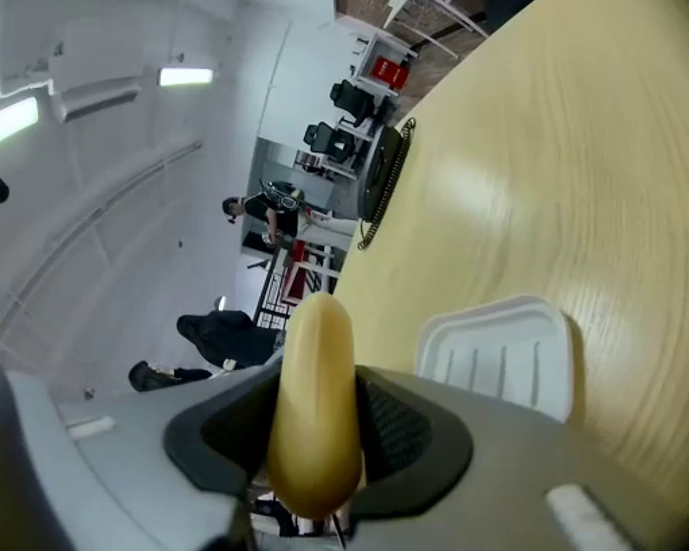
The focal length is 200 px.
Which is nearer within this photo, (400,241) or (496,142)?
(496,142)

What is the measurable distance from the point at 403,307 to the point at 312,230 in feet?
6.161

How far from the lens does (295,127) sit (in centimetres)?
325.5

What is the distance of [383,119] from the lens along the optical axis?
290.5 cm

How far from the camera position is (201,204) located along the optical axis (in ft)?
13.458

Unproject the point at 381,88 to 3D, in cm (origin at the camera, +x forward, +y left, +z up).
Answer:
(255.5, -68.4, 301.0)

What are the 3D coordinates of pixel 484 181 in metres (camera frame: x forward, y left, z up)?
(0.162, -0.133, 0.085)

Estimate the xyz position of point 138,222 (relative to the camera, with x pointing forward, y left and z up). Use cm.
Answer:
(235.4, 344.4, 86.5)

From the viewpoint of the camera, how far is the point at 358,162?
3.519 meters

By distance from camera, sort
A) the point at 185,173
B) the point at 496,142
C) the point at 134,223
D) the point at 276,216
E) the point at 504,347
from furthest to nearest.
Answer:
the point at 185,173 → the point at 134,223 → the point at 276,216 → the point at 496,142 → the point at 504,347

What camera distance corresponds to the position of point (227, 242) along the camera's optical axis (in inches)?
187.19

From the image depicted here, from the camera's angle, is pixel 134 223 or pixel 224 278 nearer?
pixel 134 223

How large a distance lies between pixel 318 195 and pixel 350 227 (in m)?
3.181

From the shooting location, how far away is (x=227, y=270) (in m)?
5.111

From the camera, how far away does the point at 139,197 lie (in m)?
2.186

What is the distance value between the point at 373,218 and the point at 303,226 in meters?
1.710

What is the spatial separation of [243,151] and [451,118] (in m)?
4.548

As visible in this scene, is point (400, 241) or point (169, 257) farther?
point (169, 257)

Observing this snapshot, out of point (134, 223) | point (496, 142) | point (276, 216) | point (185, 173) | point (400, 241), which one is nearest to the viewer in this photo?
point (496, 142)

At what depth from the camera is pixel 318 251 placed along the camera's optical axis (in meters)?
3.370

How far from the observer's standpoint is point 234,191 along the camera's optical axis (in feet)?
13.162

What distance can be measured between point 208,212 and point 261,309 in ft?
11.706

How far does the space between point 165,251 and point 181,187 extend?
1486 mm
